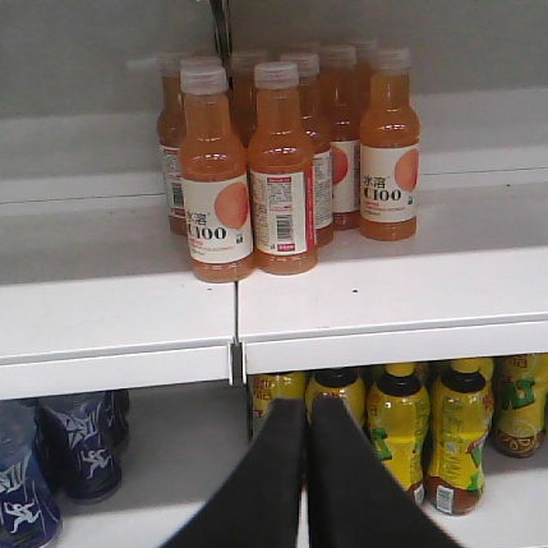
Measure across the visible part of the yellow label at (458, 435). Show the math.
True span ~ 5.6 cm
Opposite edges: (431, 432), (485, 438)
Span in pixels = sqrt((485 - 431)**2 + (438 - 432)**2) = 54 px
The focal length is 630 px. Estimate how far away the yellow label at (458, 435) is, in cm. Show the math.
Depth = focal length * true span / span in pixels = 630 * 5.6 / 54 = 65.3 cm
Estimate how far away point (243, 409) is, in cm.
91.1
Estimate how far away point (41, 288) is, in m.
0.623
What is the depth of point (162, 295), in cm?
60.2
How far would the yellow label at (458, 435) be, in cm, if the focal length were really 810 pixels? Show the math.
Depth = focal length * true span / span in pixels = 810 * 5.6 / 54 = 84.0 cm
